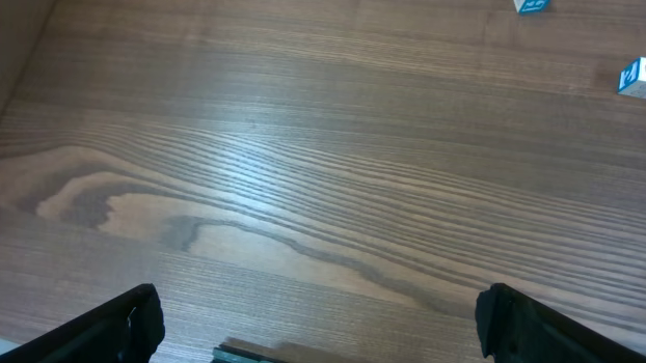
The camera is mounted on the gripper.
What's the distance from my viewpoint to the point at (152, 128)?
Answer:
44.2 cm
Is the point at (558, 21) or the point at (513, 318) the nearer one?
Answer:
The point at (513, 318)
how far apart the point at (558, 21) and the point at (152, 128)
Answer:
52.9 cm
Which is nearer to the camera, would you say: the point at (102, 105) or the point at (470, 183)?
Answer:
The point at (470, 183)
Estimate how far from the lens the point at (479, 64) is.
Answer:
40.6 cm
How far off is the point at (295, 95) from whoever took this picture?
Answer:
42.7 cm
